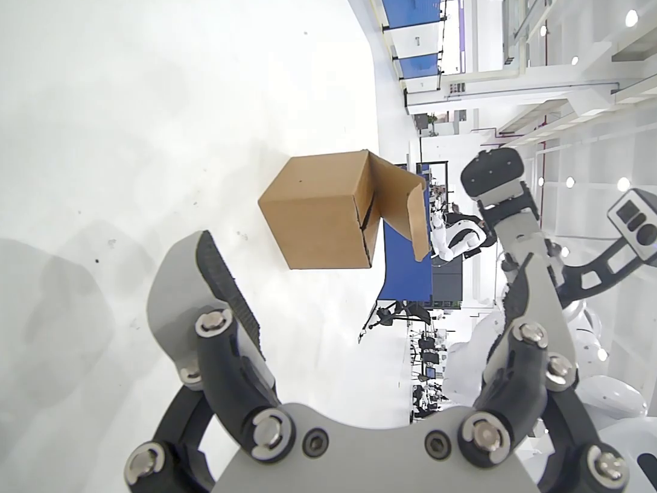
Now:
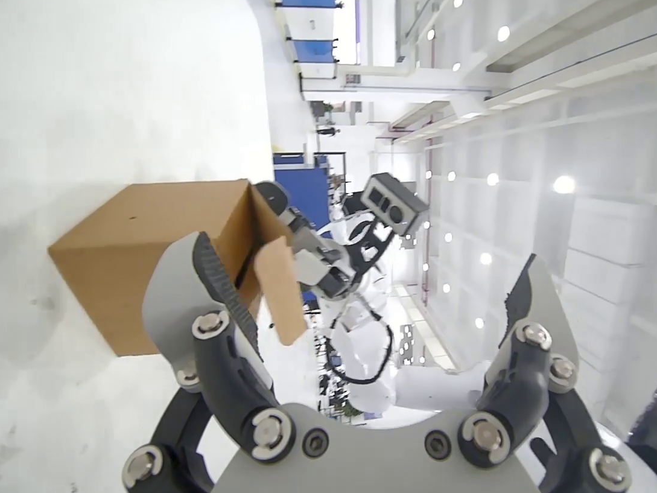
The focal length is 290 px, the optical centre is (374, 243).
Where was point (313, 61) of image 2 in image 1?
[418, 76]
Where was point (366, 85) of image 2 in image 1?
[471, 92]
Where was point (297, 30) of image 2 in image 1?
[403, 49]
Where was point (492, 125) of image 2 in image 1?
[622, 122]
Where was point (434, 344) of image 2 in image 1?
hidden
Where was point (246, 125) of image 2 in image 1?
[358, 133]
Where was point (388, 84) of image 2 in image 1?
[495, 88]
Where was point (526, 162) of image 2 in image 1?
out of view
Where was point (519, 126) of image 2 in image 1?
out of view
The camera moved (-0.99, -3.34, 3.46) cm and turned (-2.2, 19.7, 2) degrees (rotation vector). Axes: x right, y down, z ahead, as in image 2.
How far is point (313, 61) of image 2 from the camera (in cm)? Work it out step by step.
Same point in image 1: (418, 76)
Lens distortion: small
Without the rotation = (418, 76) rotated by (2.2, -19.7, -2) degrees = (311, 59)
Disparity in x = 311 - 313 = -2 px, too small to triangulate
Depth by eye ≈ 539.3 cm
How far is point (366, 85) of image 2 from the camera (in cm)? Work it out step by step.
Same point in image 1: (471, 92)
Lens distortion: small
Without the rotation = (471, 92) rotated by (2.2, -19.7, -2) degrees = (364, 84)
Disparity in x = 364 - 366 = -2 px, too small to triangulate
Depth by eye ≈ 516.7 cm
